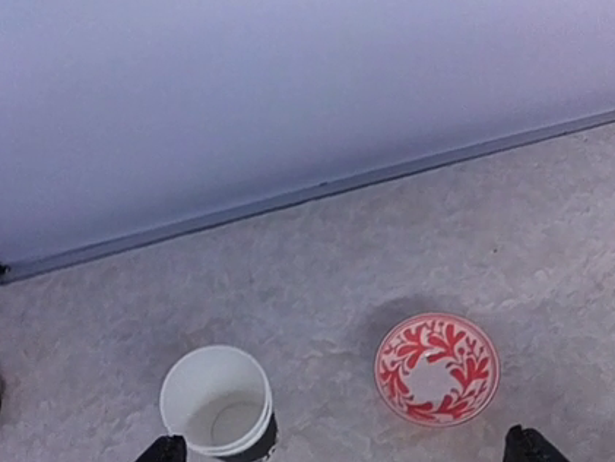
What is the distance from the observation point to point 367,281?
0.579 metres

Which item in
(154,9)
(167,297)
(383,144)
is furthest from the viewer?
(383,144)

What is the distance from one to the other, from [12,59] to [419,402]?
532 mm

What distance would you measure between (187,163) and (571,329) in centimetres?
48.6

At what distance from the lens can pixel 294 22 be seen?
0.508 meters

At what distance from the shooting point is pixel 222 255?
2.052ft

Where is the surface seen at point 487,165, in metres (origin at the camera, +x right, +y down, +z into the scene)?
(0.244, -0.087, 0.669)

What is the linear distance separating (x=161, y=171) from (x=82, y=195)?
4.27 inches

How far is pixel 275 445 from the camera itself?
1.477ft

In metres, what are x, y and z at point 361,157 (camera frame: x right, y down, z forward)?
(0.072, -0.098, 0.679)

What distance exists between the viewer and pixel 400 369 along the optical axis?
1.595ft

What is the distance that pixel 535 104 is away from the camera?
68.4 cm

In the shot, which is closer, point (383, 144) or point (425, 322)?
point (425, 322)

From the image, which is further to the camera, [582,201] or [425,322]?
[582,201]

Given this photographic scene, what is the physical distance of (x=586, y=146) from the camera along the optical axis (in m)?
0.675

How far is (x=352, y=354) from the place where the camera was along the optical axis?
1.724ft

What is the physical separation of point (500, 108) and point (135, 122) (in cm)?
48.1

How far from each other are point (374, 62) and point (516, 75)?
0.213 meters

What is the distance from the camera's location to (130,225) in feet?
2.199

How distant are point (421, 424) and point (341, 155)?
14.49 inches

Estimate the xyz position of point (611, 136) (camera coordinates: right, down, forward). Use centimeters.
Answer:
(46.1, -14.0, 68.2)

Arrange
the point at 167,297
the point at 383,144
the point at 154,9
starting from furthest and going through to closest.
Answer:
the point at 383,144, the point at 167,297, the point at 154,9
